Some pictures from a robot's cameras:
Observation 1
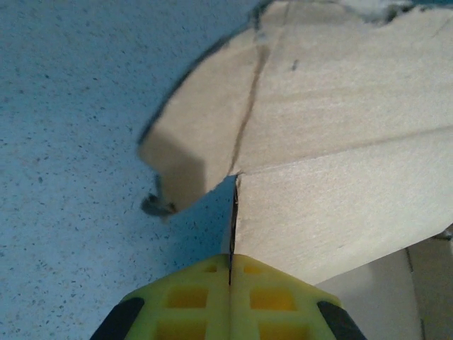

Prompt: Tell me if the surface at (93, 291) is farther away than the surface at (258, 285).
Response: yes

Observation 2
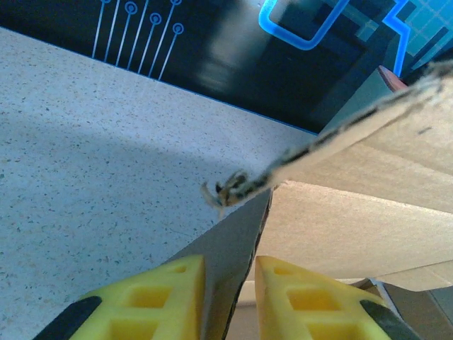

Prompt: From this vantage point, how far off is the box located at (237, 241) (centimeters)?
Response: 9.3 centimetres

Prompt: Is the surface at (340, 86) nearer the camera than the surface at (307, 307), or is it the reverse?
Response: the surface at (307, 307)

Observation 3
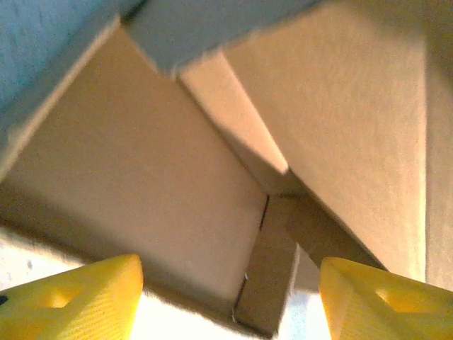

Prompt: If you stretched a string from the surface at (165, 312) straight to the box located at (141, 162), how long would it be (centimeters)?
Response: 12.2 centimetres

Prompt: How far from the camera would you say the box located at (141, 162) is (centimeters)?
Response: 20.5 centimetres

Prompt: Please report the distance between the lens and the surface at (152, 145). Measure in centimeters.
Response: 21.4 centimetres

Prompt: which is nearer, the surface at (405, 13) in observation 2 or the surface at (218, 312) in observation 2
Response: the surface at (218, 312) in observation 2

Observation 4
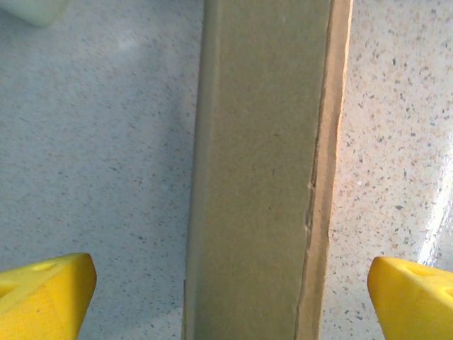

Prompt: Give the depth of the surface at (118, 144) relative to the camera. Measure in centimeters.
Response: 32.1 centimetres

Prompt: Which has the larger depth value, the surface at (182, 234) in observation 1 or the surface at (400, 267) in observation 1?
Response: the surface at (400, 267) in observation 1

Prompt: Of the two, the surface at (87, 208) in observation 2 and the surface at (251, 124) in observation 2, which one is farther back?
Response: the surface at (251, 124) in observation 2

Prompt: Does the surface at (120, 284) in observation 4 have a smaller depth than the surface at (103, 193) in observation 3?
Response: no

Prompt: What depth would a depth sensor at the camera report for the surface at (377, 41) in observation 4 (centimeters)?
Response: 23.9 centimetres

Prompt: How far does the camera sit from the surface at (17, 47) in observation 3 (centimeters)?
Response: 14.2 centimetres

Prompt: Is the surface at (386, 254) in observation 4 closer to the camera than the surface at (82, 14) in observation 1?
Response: yes

